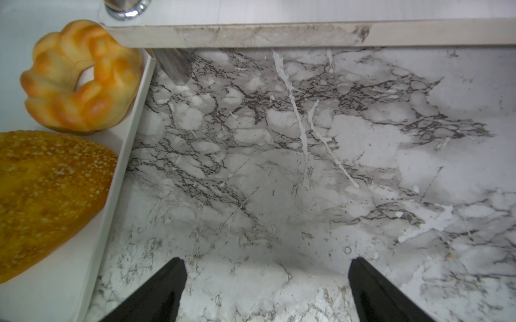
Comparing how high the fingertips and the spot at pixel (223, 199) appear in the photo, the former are lower.
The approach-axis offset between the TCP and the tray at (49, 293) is 2.2 centimetres.
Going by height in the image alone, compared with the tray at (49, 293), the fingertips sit higher.
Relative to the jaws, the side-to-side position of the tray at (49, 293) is 17.0 centimetres to the left.
